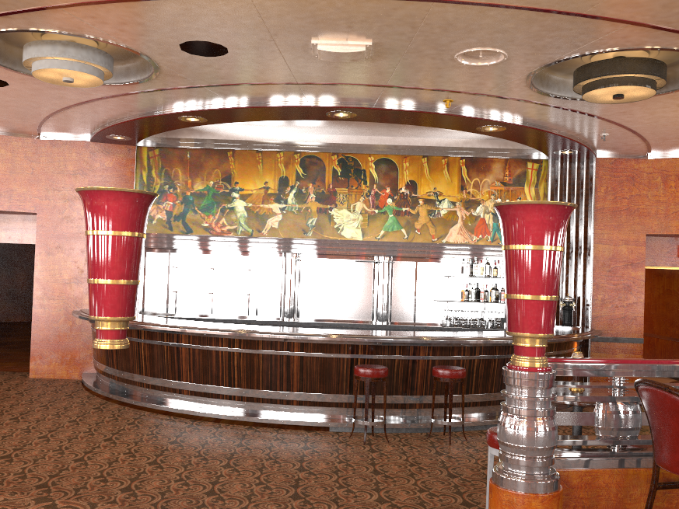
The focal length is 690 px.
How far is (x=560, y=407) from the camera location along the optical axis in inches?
347

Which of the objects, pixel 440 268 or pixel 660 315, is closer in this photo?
pixel 440 268

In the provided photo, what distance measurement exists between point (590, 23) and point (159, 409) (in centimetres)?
632

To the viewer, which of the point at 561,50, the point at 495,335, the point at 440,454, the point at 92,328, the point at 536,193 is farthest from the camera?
the point at 536,193

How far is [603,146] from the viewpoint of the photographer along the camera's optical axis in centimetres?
966

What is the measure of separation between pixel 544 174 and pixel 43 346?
794 cm

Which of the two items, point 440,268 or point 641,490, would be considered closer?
point 641,490

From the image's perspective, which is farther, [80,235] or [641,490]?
[80,235]

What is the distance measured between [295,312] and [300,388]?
3033mm

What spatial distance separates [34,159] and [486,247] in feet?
22.6

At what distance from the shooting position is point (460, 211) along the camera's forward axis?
10.5m

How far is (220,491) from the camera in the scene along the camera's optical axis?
5.18 meters

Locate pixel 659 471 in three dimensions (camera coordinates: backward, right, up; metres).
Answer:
(-3.61, 1.67, -1.13)

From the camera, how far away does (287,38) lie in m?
5.70

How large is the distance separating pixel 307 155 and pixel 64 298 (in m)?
4.21

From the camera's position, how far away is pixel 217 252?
35.0ft

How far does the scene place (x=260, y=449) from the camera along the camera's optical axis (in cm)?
648

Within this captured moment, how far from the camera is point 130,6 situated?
5112mm

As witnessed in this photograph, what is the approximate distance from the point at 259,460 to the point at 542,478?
349 centimetres

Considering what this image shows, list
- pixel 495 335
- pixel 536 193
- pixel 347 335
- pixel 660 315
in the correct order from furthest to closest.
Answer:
pixel 660 315 > pixel 536 193 > pixel 495 335 > pixel 347 335

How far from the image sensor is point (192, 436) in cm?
689

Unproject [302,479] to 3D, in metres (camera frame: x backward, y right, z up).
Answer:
(-5.59, -0.30, -1.83)

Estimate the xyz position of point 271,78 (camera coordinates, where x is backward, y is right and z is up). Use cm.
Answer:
(-688, -67, 175)
